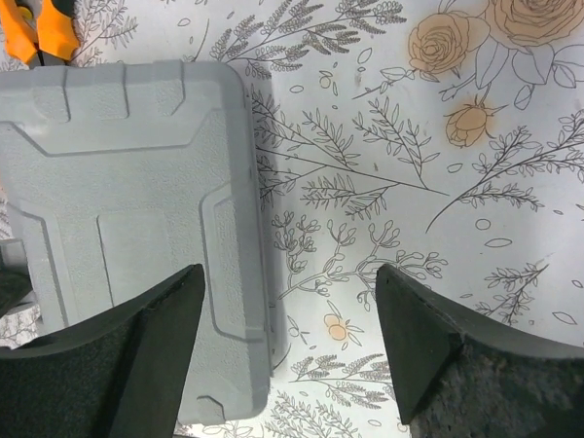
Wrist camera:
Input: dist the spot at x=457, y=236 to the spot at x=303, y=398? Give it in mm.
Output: Approx. 146 millimeters
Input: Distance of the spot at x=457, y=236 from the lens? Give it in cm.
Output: Approx. 18.9 centimeters
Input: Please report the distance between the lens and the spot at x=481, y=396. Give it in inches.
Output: Approx. 2.6 inches
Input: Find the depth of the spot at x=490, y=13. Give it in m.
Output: Approx. 0.165 meters
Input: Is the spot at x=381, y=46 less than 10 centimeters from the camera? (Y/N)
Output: N
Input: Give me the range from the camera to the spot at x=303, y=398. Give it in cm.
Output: Approx. 24.8 centimeters
